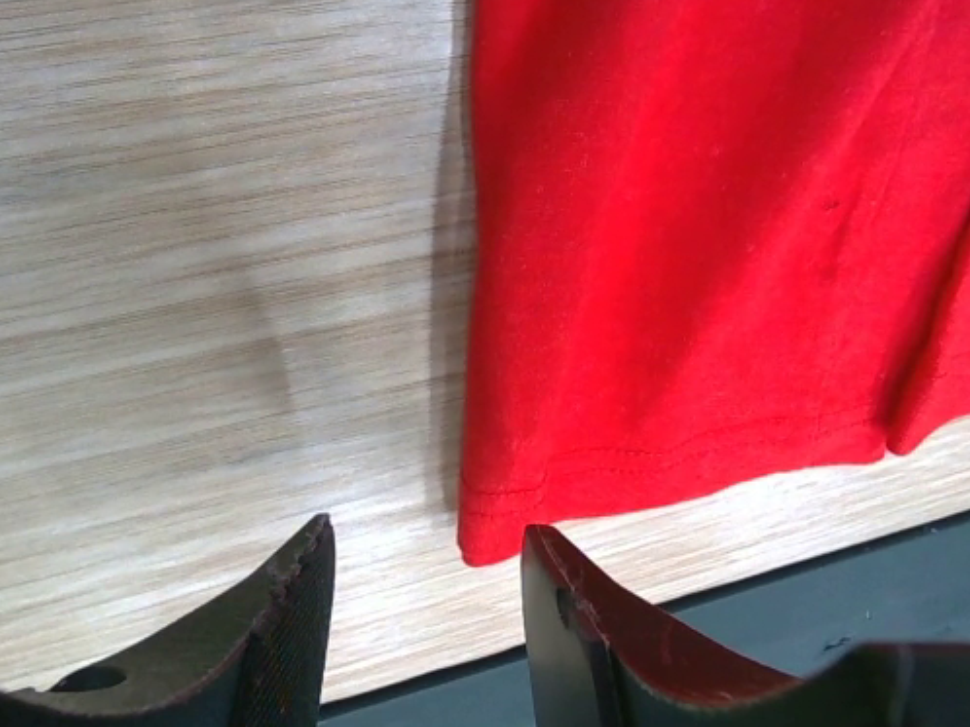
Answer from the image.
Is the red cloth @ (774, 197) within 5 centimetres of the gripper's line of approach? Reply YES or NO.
NO
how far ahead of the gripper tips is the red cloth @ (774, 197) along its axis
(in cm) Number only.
5.1
